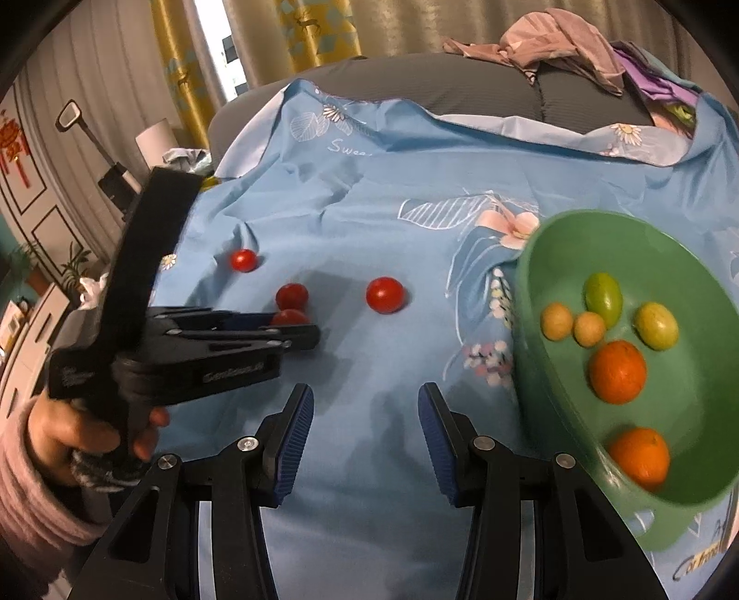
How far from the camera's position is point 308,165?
17.38 inches

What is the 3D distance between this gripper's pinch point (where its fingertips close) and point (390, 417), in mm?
48

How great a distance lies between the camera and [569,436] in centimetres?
7.8

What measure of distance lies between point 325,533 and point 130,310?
0.471 feet

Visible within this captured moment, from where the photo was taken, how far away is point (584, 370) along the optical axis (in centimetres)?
15.4

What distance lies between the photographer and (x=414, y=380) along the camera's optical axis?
0.594 ft

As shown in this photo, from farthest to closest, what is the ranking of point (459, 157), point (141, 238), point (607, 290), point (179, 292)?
1. point (459, 157)
2. point (179, 292)
3. point (607, 290)
4. point (141, 238)

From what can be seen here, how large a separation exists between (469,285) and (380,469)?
142mm

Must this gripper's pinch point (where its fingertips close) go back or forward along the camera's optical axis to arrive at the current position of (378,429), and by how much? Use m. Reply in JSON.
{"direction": "forward", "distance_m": 0.035}

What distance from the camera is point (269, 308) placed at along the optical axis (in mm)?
254

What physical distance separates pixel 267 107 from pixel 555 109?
57.1 cm

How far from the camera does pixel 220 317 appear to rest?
0.616 feet

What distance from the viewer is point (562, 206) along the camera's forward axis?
0.264 meters

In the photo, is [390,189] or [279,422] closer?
[279,422]

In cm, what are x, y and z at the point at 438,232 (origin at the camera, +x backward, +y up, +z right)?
(-25.9, 8.0, 6.7)

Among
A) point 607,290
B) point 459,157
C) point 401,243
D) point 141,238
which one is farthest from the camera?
point 459,157

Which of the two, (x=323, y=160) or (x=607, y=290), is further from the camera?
(x=323, y=160)

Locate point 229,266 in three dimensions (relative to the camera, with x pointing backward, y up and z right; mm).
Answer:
(-292, 57, -157)

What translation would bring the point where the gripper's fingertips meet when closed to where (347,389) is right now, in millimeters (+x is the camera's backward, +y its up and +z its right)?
(-58, -13, -15)

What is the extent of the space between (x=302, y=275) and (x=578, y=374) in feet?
0.834

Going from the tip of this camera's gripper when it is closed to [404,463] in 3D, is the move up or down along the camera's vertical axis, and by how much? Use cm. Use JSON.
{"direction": "down", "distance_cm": 4.4}

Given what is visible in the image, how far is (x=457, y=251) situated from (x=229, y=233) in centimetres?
25.6

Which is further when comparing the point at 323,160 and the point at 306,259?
the point at 323,160

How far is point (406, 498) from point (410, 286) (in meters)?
0.164

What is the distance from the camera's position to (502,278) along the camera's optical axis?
7.11 inches

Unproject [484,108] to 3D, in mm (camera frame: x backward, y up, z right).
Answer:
(-384, 378, 211)

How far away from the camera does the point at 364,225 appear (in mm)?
281
